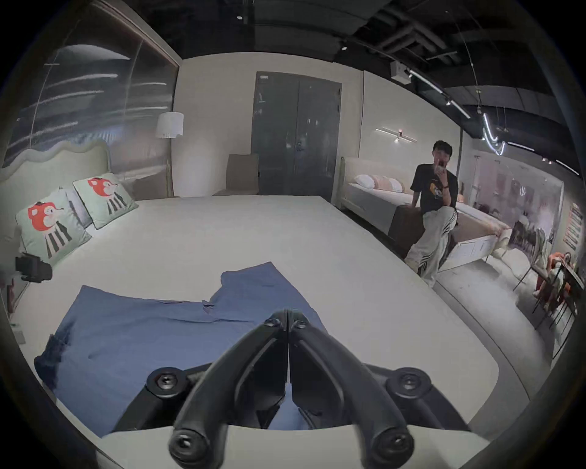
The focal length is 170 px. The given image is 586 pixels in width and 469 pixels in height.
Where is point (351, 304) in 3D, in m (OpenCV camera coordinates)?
(0.132, 0.155, 0.356)

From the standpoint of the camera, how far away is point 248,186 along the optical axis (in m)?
1.842

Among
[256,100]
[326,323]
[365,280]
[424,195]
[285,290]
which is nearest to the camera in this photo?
[326,323]

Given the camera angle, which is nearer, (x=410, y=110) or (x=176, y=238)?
(x=176, y=238)

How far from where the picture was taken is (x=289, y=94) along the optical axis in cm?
217.2

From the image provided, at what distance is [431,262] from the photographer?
101.6 cm

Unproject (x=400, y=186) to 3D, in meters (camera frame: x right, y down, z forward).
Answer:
(1.839, -0.848, 2.540)

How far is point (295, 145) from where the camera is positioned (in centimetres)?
256.3

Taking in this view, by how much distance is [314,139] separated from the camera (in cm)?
256.2

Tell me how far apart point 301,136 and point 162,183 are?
2279 millimetres

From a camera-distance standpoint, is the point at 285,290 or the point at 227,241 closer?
the point at 285,290

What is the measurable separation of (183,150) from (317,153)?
221.9 cm

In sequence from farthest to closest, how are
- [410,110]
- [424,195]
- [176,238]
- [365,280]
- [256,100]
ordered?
1. [410,110]
2. [256,100]
3. [424,195]
4. [176,238]
5. [365,280]

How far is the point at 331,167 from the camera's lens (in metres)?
2.821

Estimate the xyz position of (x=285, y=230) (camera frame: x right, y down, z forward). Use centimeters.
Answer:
(-3.2, -2.1, 70.2)

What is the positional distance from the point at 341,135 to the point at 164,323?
3.199m

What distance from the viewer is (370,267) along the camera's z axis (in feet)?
1.621

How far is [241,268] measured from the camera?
17.68 inches

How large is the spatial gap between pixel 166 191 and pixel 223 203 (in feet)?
6.369

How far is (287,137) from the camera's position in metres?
2.486

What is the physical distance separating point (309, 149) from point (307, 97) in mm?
921

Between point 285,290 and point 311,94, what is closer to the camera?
point 285,290

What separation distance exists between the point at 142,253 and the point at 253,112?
2649mm
